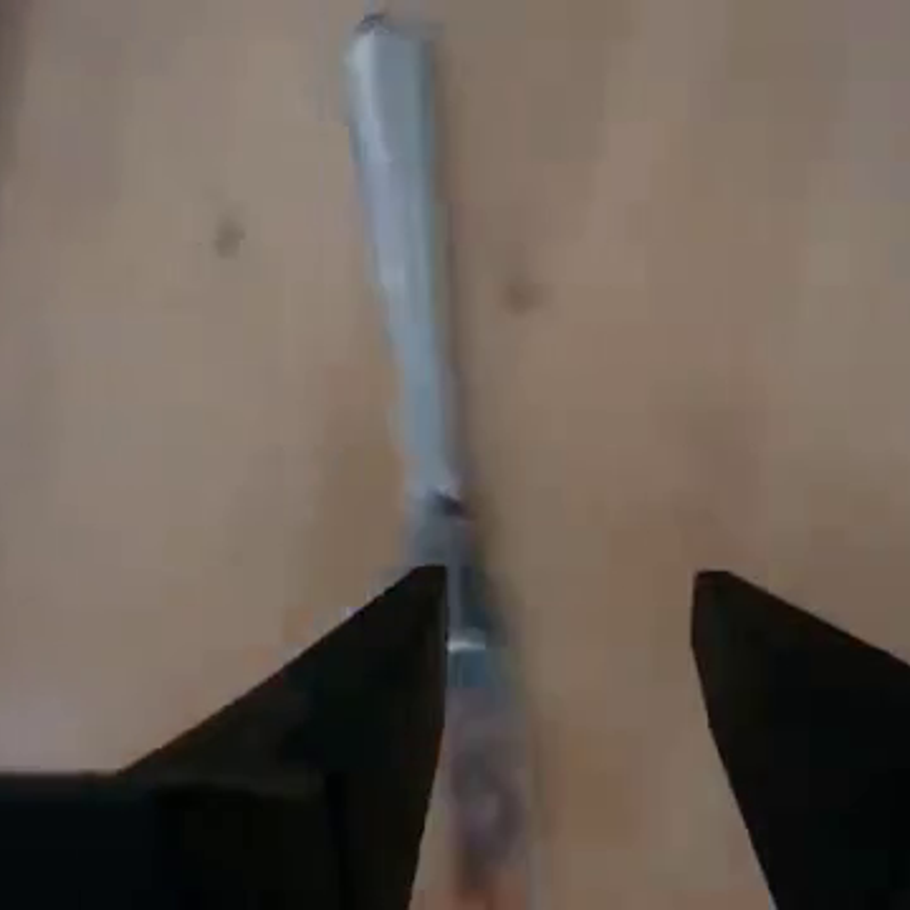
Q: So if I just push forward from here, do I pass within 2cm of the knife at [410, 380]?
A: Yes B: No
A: B
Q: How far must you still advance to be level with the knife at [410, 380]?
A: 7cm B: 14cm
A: A
